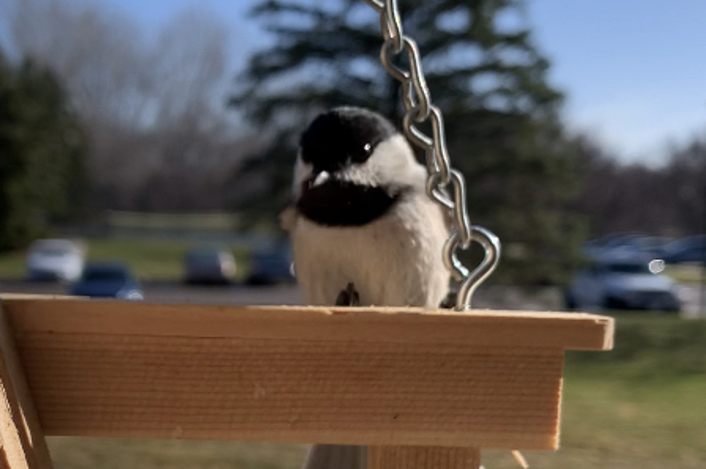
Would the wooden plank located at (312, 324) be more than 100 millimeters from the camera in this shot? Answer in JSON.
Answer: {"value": true}
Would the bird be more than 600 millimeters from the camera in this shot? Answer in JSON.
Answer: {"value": false}
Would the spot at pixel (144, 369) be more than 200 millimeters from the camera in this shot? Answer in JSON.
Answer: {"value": true}
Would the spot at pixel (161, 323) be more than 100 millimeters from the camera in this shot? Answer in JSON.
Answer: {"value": true}
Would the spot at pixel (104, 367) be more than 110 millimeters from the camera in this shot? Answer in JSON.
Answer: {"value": true}
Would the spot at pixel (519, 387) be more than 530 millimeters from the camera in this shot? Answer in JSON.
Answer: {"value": false}
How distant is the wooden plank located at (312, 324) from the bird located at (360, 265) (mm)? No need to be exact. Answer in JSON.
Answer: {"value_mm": 84}
